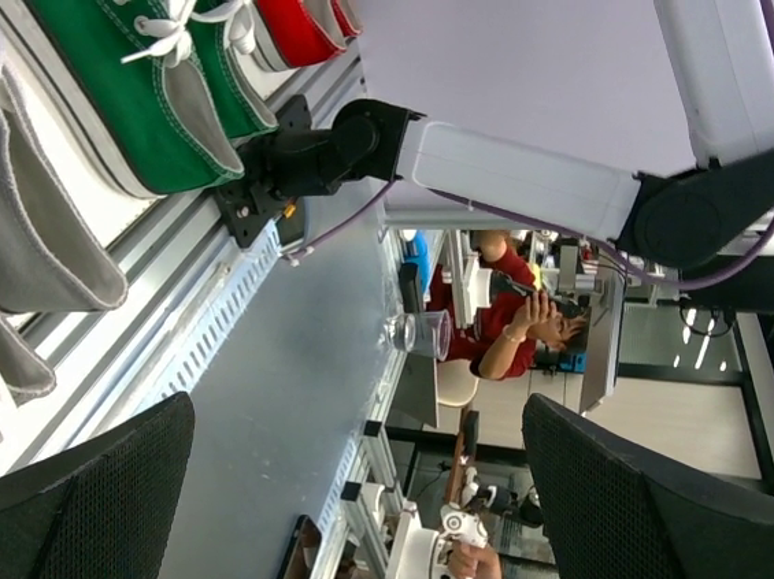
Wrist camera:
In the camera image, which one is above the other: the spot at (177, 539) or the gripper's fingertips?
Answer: the gripper's fingertips
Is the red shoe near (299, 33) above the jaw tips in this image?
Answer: yes
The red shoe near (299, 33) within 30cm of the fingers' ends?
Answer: no
